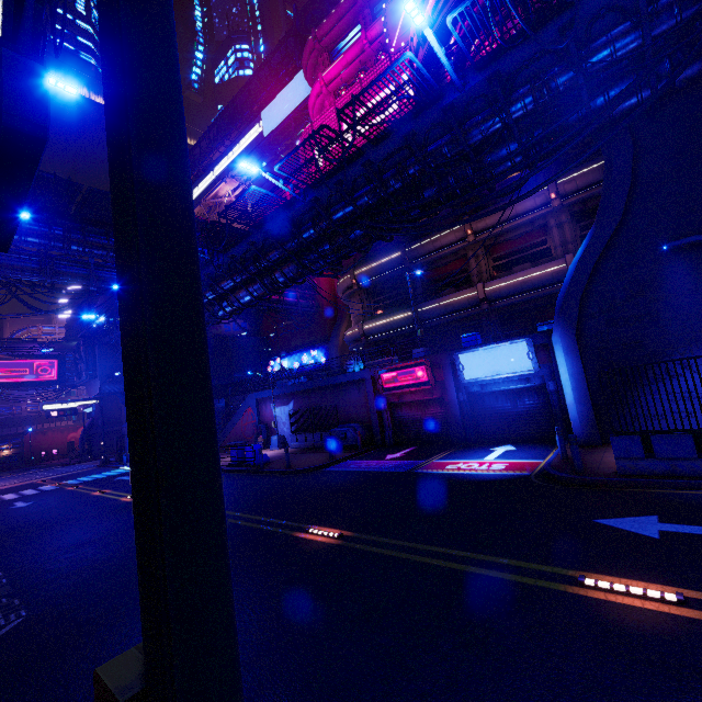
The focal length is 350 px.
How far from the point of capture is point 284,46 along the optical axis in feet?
141

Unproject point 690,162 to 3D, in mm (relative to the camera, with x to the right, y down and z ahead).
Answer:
(11100, -6151, 11477)

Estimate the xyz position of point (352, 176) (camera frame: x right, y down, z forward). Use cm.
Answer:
(7, -727, 1459)

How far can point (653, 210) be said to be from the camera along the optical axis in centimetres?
1208

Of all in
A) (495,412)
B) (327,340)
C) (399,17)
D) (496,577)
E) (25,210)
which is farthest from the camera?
(327,340)

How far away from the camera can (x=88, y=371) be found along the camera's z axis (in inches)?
1356

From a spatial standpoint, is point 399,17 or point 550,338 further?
point 399,17

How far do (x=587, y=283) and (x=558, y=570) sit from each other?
1104 centimetres

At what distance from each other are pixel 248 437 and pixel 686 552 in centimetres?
2896

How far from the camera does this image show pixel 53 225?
2542 centimetres

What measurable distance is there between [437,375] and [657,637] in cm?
1537

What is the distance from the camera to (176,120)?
1.18 metres

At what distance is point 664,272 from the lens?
39.0 ft

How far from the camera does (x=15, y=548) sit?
468 inches

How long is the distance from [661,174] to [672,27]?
4.33 metres

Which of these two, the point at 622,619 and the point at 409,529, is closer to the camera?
the point at 622,619

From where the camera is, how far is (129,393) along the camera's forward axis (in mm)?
1035

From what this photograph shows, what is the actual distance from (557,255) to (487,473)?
14.8 meters

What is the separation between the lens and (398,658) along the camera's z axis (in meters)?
4.43

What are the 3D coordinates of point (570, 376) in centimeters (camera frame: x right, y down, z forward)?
(838, 98, 1337)

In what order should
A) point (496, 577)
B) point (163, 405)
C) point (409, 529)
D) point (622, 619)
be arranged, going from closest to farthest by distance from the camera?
point (163, 405)
point (622, 619)
point (496, 577)
point (409, 529)

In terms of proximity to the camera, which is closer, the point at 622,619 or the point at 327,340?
the point at 622,619

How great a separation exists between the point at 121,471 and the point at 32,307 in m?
15.1
